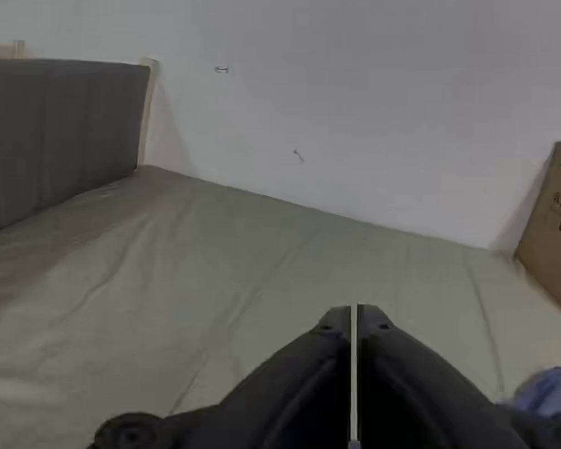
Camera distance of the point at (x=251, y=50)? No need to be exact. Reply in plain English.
Depth: 95 cm.

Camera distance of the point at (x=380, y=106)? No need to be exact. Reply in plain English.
Depth: 94 cm.

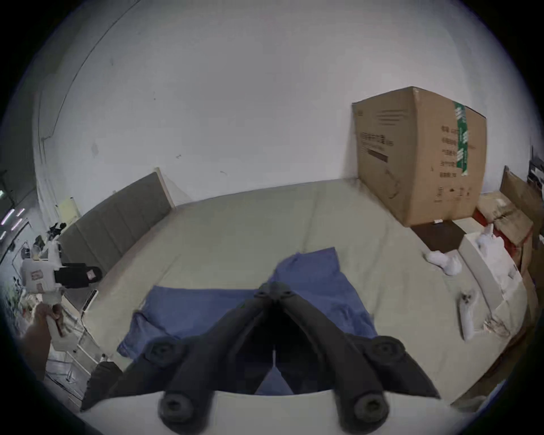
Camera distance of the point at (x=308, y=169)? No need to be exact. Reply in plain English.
Depth: 101 cm.

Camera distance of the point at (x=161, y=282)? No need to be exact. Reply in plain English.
Depth: 48 cm.

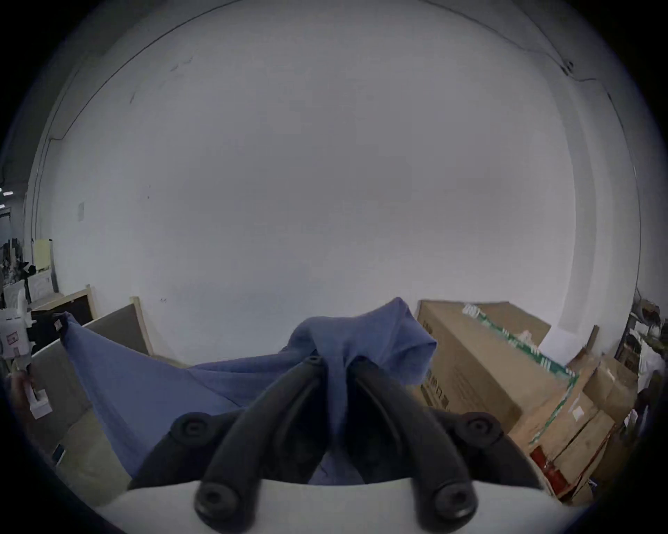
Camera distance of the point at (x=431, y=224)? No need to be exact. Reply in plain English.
Depth: 69 cm.

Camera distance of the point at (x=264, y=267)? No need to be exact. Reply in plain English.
Depth: 75 cm.

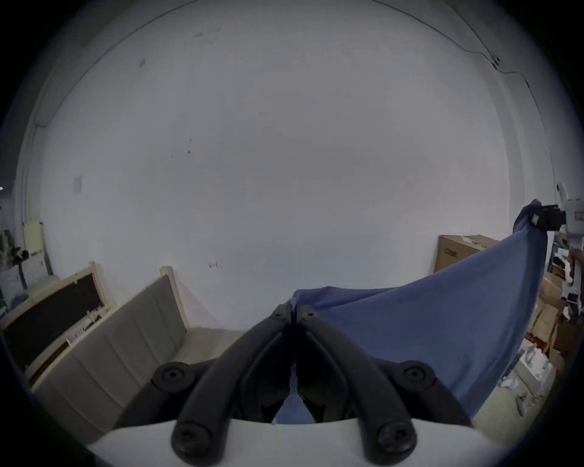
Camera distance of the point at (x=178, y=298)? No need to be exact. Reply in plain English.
Depth: 78 cm.

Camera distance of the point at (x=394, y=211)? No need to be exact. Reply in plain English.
Depth: 75 cm.

